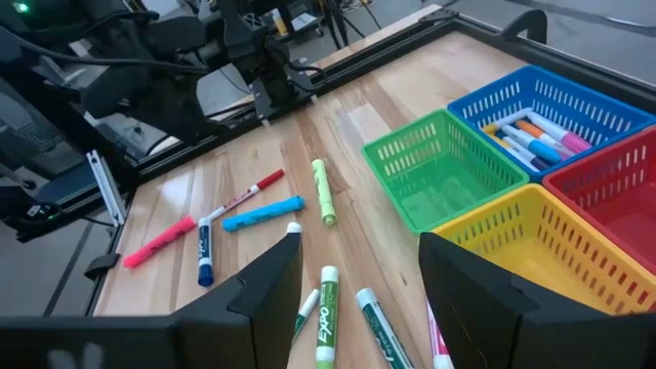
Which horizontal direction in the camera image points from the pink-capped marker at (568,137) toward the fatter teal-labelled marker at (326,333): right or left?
left
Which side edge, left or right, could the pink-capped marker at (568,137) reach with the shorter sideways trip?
right
